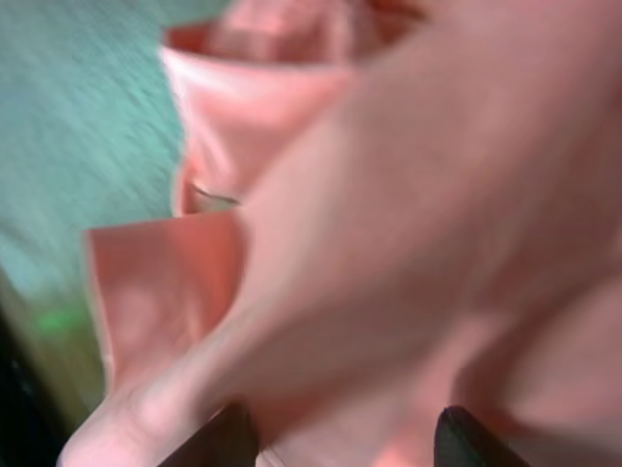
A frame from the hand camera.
Prompt: lateral/vertical alignment correction for the pink fabric at <441, 230>
Give it in cm. Answer in JSON. Positive means right and down.
Response: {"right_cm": 2.4, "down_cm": -2.9}

Prompt: If the end effector travels 5cm straight along where it's pointed, does it stop short of the pink fabric at <441, 230>? Answer in JSON.
Response: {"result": false}

